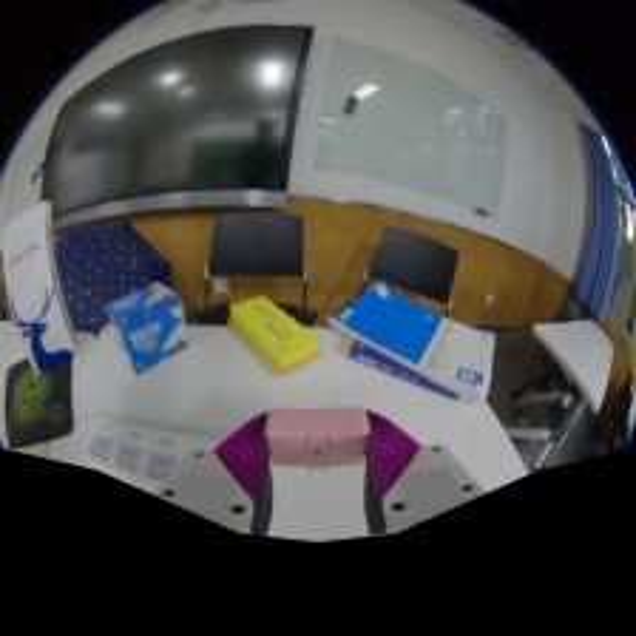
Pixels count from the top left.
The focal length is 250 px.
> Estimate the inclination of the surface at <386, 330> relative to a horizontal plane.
About 3 degrees.
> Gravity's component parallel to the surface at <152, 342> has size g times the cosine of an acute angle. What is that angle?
About 1 degree.
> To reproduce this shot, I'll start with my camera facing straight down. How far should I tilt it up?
About 58 degrees.
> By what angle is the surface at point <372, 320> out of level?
About 6 degrees.
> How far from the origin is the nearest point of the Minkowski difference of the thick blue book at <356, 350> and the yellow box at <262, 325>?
About 2.1 in.
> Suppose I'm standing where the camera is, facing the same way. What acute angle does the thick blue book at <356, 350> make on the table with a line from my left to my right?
About 29 degrees.
